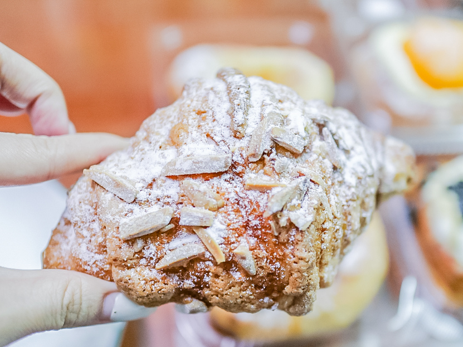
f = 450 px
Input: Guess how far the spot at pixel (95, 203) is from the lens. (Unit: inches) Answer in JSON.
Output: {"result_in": 5.8}
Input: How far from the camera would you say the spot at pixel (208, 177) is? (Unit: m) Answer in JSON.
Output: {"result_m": 0.143}
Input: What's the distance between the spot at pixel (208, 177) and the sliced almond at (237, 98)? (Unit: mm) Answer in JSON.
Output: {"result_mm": 29}
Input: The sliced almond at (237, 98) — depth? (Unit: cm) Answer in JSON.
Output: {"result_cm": 15.0}
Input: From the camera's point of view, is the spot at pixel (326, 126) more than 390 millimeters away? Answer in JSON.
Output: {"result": false}
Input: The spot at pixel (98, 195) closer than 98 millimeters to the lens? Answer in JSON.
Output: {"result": false}
